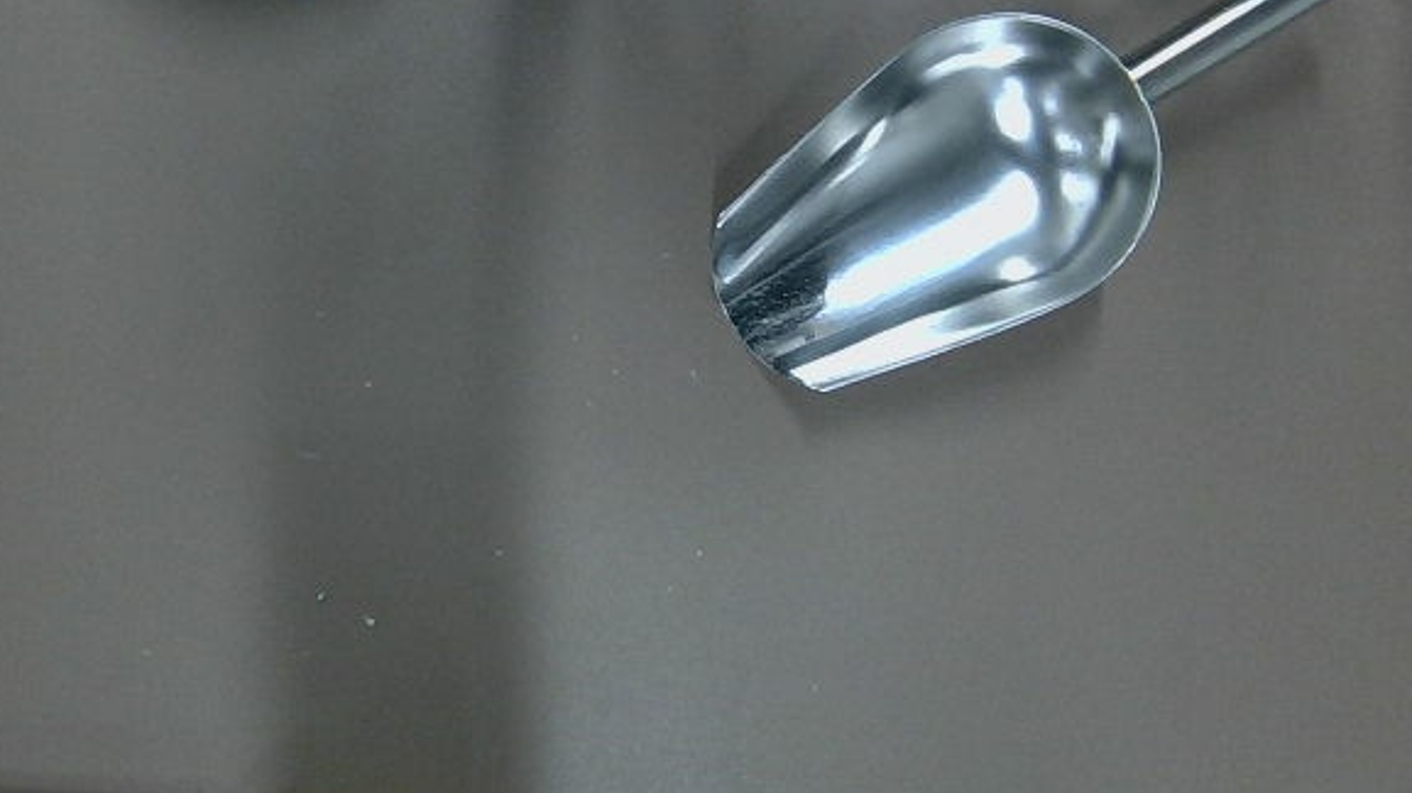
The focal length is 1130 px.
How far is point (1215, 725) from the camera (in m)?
0.39
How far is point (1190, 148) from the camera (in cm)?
39.8
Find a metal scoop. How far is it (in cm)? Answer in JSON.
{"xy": [980, 184], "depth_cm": 37.3}
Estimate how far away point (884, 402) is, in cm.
39.6
